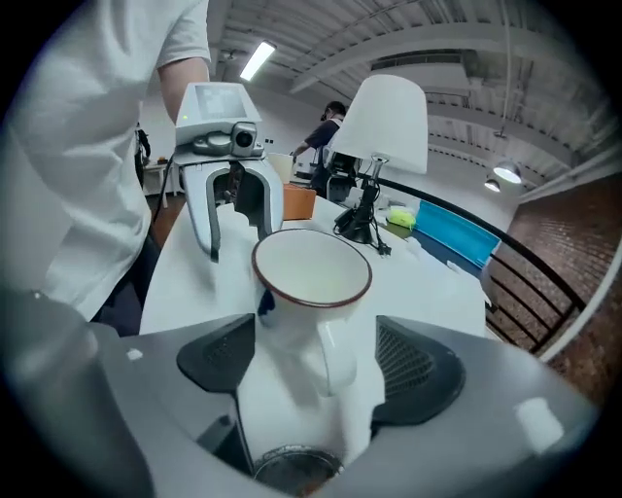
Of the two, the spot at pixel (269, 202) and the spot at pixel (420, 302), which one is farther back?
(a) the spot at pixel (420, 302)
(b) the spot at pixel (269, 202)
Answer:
a
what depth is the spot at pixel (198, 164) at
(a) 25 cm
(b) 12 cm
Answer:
b
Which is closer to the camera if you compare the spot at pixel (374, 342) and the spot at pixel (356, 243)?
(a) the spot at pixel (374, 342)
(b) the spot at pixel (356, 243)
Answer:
a
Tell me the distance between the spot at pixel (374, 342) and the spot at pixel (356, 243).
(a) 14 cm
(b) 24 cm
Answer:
b
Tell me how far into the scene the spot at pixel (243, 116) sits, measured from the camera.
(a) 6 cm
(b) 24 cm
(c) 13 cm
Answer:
c
